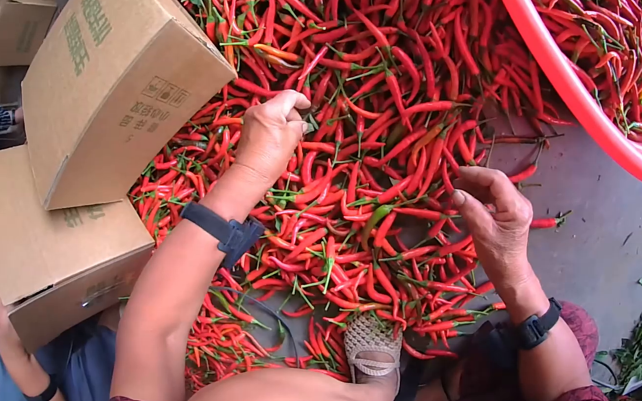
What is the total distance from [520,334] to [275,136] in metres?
0.35

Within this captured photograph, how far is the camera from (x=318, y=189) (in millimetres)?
413

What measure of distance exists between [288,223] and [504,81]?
13.90 inches

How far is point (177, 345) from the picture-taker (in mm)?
253

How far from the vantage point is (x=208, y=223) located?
29.7 centimetres

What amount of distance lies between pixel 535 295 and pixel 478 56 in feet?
0.98

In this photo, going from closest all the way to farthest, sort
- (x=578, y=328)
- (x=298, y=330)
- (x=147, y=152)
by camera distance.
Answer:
(x=578, y=328)
(x=147, y=152)
(x=298, y=330)

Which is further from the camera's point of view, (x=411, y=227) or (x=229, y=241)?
(x=411, y=227)

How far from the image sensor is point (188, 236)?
0.28 meters

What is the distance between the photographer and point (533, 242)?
363 mm

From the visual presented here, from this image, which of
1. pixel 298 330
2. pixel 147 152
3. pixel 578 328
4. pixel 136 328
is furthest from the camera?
pixel 298 330

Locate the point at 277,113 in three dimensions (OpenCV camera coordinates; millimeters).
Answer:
(-49, -96, 324)

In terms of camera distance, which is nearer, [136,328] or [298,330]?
[136,328]

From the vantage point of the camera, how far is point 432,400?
412 millimetres

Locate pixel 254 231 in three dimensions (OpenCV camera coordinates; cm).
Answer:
(-8.1, 3.7, 35.9)

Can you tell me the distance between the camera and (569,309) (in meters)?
0.29

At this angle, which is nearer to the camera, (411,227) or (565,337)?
(565,337)

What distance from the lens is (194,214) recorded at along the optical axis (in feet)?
0.98

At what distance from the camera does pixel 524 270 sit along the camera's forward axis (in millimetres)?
260

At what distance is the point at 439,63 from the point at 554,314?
335 millimetres

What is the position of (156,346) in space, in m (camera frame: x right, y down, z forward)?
(-0.154, 0.130, 0.224)

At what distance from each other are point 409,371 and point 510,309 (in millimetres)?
278

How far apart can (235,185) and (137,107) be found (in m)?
0.15
